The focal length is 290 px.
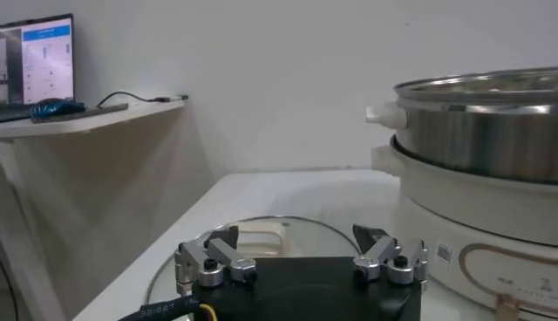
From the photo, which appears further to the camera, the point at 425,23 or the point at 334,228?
the point at 425,23

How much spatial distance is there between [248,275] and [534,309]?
27.4 centimetres

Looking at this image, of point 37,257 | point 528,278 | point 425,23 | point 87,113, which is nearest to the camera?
point 528,278

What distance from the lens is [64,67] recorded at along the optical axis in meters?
0.760

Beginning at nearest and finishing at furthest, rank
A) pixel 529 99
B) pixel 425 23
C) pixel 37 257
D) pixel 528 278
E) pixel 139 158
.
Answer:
pixel 529 99 < pixel 528 278 < pixel 425 23 < pixel 139 158 < pixel 37 257

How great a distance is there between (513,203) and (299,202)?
37.2 centimetres

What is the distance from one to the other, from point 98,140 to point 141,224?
11.30 inches

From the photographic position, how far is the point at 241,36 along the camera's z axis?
68.2 centimetres

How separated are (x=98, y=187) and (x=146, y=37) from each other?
1.594ft

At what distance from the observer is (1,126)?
52.6 centimetres

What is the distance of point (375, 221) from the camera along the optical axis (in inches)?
18.75

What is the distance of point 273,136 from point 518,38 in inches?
22.04

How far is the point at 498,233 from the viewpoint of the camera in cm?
25.8

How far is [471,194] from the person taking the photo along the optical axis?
0.264 metres

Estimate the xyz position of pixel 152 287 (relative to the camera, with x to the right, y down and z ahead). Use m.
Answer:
(-0.170, 0.162, 0.372)

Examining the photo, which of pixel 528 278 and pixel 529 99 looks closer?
pixel 529 99

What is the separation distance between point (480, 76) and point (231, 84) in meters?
0.522

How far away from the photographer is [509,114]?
0.730 feet

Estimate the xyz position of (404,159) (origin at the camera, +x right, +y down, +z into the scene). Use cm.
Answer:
(14.3, -0.5, 33.1)

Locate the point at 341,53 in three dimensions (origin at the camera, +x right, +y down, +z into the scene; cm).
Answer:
(13.6, -24.9, 65.0)

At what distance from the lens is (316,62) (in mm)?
666

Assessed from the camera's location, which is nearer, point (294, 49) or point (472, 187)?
point (472, 187)

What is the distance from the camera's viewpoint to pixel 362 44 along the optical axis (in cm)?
63.6
